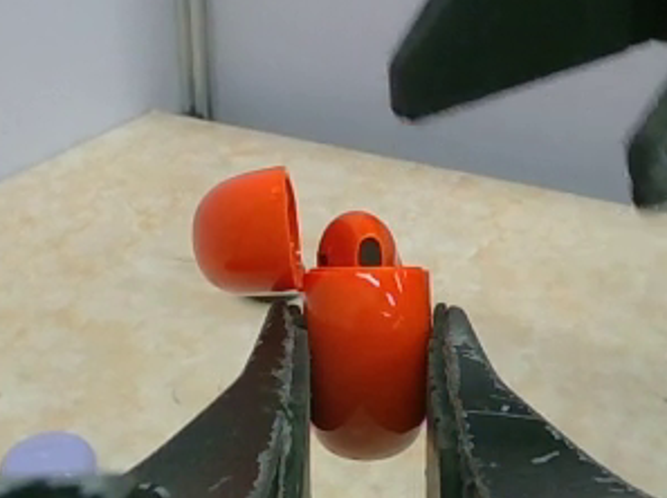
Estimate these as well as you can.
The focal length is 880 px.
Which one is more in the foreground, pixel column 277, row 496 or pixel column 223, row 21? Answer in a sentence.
Comparing pixel column 277, row 496 with pixel column 223, row 21, the nearer to the camera is pixel column 277, row 496.
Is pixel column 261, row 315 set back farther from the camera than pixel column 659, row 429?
Yes
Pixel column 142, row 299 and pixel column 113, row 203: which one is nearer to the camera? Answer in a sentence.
Of pixel column 142, row 299 and pixel column 113, row 203, the shallower in depth is pixel column 142, row 299.
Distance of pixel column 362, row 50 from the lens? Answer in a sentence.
The distance between the camera and pixel column 362, row 50 comes out to 93.4 cm.
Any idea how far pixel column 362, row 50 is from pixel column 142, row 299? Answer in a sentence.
In the real scene, pixel column 362, row 50 and pixel column 142, row 299 are separated by 41.6 cm, point to point.
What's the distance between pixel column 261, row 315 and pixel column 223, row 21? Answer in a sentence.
The 3D distance between pixel column 261, row 315 and pixel column 223, row 21 comes to 49.4 cm.
